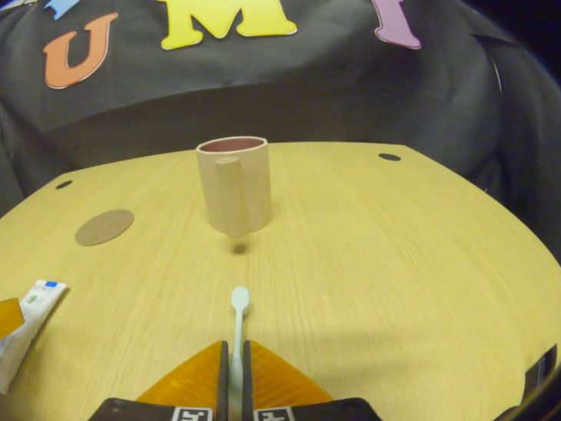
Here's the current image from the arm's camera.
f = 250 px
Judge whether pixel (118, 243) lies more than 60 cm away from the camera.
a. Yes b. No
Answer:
b. No
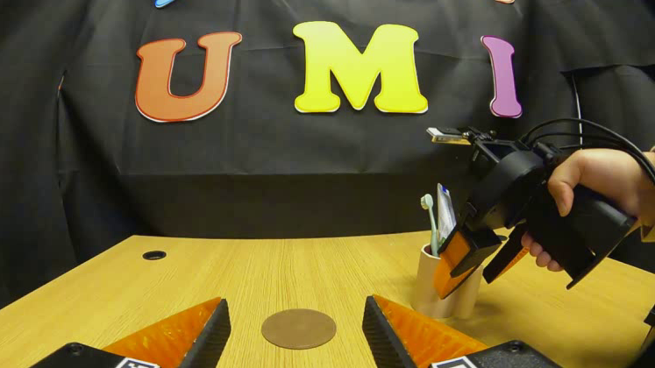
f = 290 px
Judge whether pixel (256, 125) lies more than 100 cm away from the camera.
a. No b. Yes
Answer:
a. No
